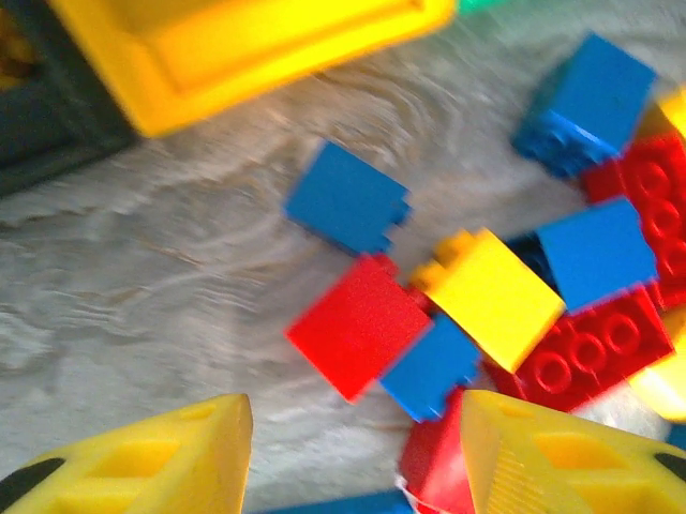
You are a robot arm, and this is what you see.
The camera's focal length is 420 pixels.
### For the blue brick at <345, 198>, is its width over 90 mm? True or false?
False

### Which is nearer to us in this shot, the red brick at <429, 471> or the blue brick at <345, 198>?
The red brick

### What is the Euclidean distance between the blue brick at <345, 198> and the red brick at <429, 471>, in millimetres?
98 mm

